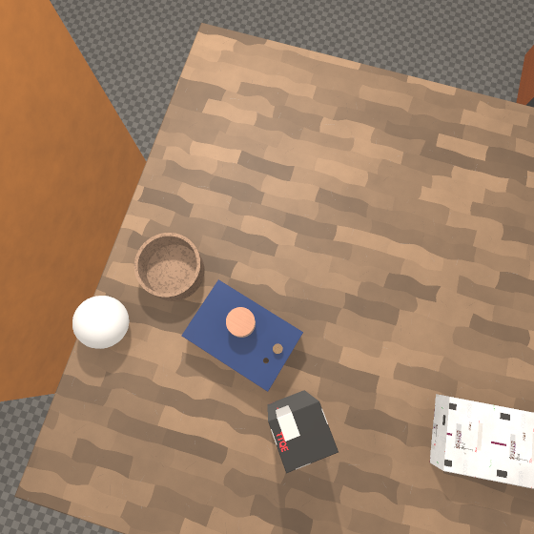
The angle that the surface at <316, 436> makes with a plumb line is 90 deg.
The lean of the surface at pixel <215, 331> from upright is 90 deg.
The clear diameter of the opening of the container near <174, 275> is 8 centimeters.
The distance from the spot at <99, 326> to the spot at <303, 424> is 27 centimeters.
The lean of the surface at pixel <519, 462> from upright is 90 deg.
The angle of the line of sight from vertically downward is 13 deg.
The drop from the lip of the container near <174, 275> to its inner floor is 4 centimeters.
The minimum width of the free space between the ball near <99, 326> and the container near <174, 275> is 3 centimeters.
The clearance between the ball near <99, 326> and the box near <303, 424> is 20 centimeters.
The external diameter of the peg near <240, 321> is 3 centimeters.
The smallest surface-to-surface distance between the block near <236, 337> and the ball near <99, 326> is 7 centimeters.
